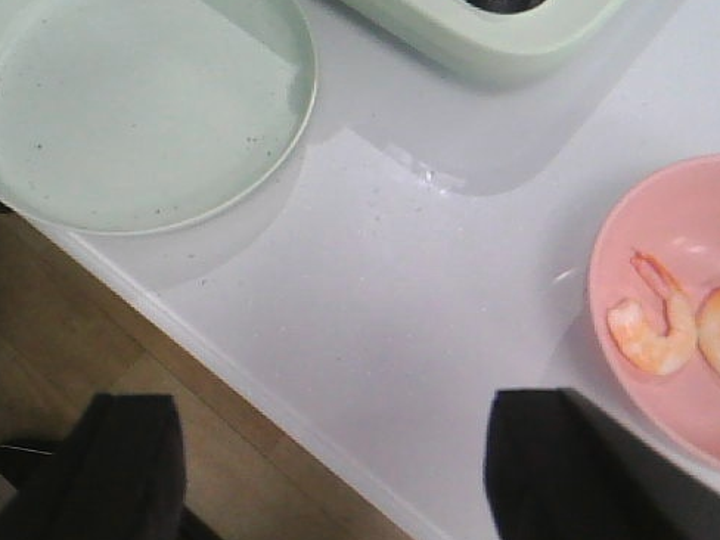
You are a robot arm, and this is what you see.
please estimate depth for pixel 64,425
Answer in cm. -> Approximately 108.7 cm
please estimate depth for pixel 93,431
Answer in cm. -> Approximately 9.6 cm
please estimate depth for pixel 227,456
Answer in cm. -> Approximately 108.1 cm
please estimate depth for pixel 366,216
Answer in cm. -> Approximately 36.4 cm
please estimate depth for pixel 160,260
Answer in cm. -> Approximately 34.9 cm
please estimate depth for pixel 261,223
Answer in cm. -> Approximately 35.9 cm
